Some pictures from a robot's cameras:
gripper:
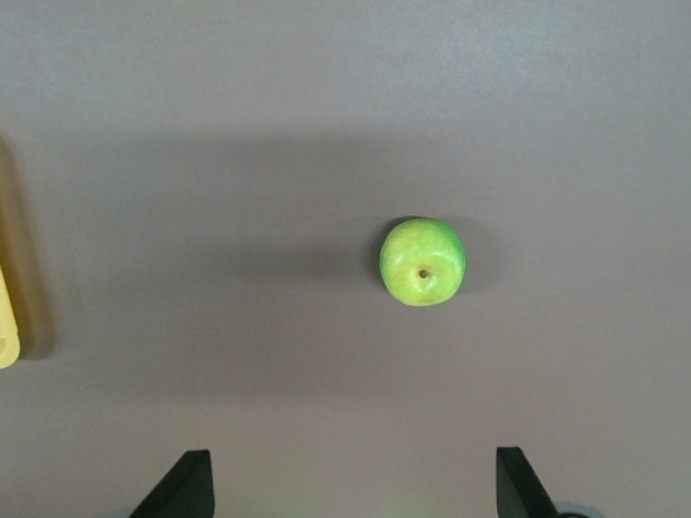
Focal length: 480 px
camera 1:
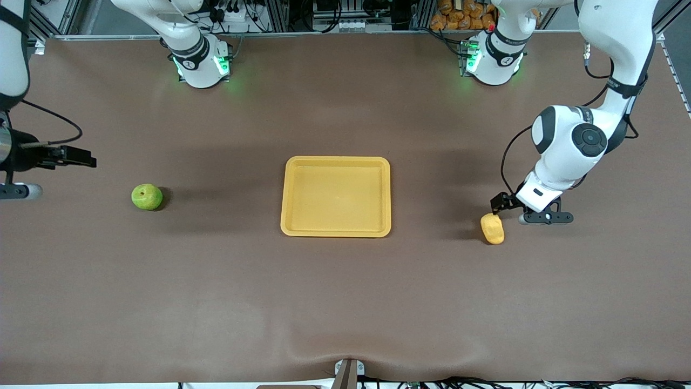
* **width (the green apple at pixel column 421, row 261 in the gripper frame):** 7.9 centimetres.
